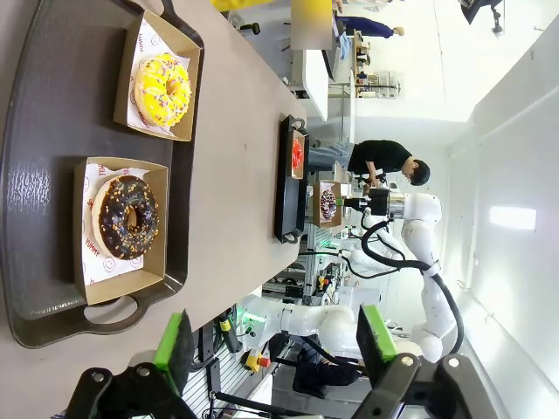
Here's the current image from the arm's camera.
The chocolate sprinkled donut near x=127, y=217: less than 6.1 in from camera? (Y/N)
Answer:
N
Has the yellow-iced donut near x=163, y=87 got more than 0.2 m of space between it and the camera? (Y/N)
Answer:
Y
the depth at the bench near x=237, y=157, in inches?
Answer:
about 25.5 in
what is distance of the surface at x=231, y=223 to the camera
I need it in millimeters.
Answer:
about 646 mm
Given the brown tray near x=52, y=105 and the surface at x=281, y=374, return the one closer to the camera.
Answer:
the brown tray near x=52, y=105
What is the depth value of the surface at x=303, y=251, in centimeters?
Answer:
about 255.0 cm
